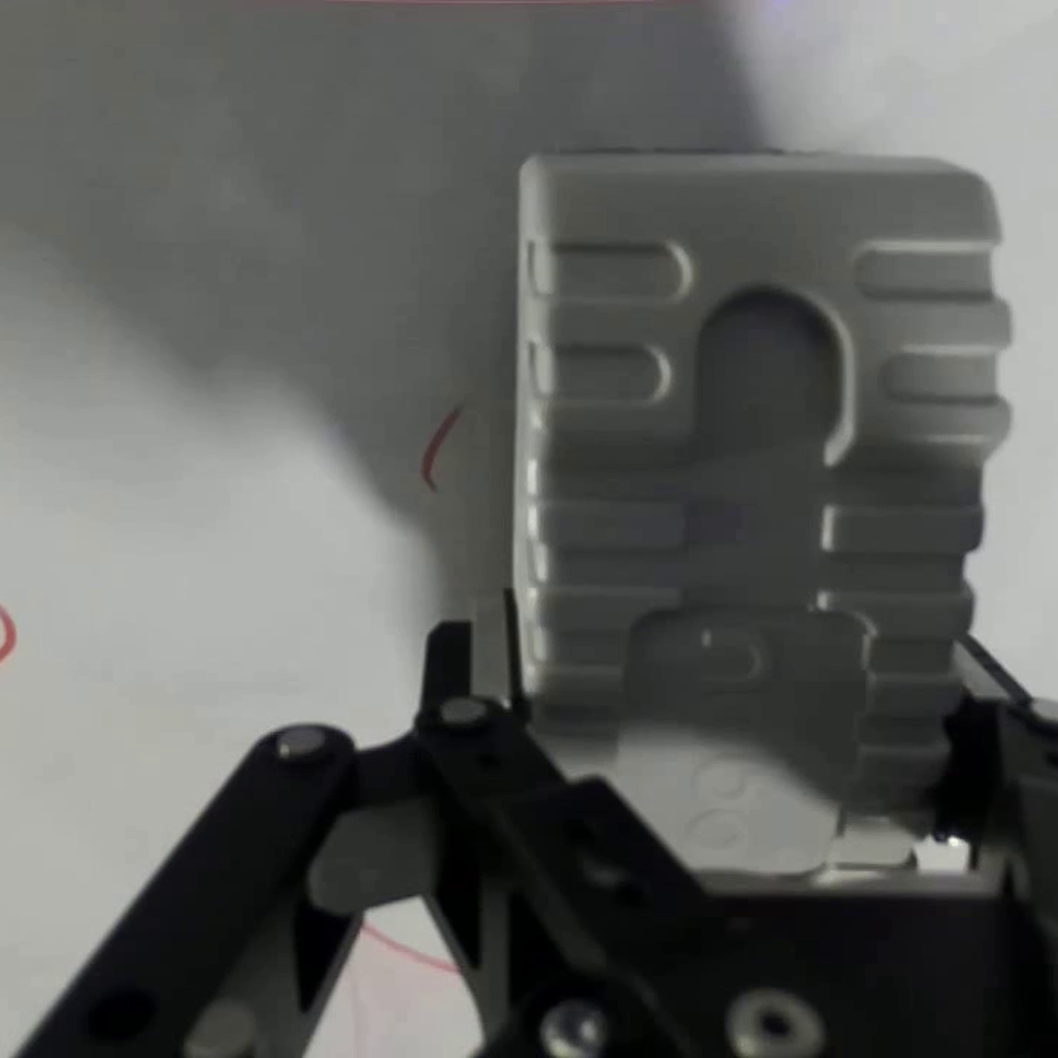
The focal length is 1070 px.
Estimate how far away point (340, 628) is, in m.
0.214
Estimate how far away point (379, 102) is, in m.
0.183
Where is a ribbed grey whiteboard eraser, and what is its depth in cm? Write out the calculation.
Location: (764, 423)
Endpoints: (514, 504), (981, 513)
Apparent size = sqrt((981 - 514)^2 + (513 - 504)^2) = 467 px
Actual size ≈ 5.7 cm
Distance from the camera = focal length * actual size / apparent size = 1070 * 5.7 / 467 = 13.1 cm
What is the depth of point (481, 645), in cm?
14.4
